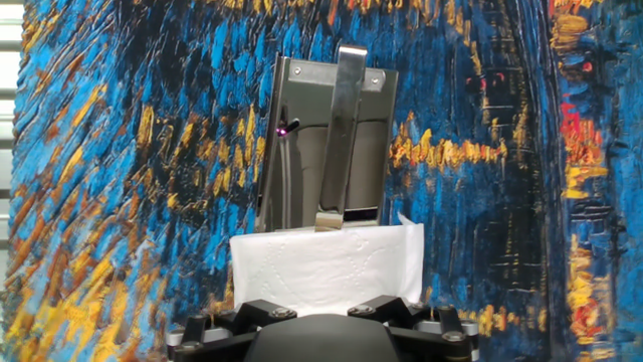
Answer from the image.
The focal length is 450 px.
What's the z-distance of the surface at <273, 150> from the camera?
Depth: 0.373 m.

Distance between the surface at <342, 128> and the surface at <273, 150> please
The distance is about 0.074 m.

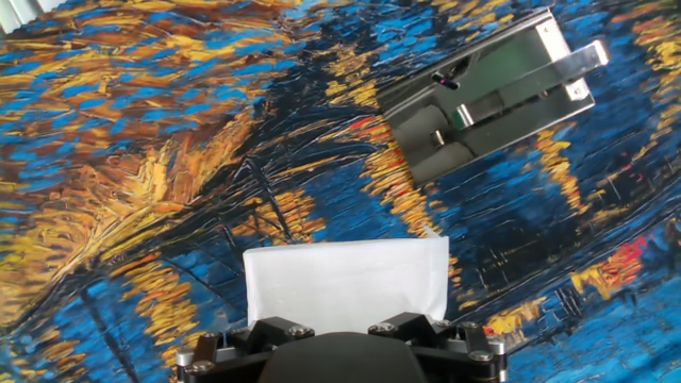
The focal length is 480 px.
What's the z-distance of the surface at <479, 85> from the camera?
Depth: 0.453 m.

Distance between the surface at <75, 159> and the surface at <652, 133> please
The distance is about 0.546 m.

